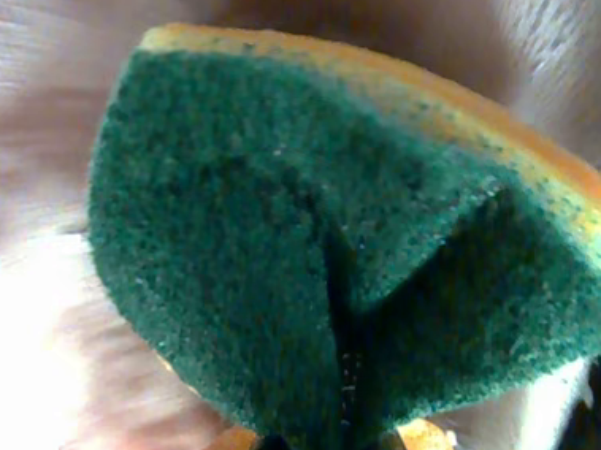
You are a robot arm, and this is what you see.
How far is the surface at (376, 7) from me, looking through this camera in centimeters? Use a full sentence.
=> Seen from the camera, the surface at (376, 7) lies at a depth of 8.1 cm.
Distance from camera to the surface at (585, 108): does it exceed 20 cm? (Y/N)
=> N
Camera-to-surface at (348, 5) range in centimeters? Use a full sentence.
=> Along the camera's viewing axis, the surface at (348, 5) is 8.1 cm out.
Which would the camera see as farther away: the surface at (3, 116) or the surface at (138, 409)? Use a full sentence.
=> Of the pair the surface at (3, 116) and the surface at (138, 409), the one farther out is the surface at (138, 409).
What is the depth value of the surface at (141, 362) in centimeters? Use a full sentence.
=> The surface at (141, 362) lies at roughly 10.8 cm from the camera.
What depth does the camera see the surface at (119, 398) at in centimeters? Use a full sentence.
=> The z-distance from the camera to the surface at (119, 398) is 11.1 cm.
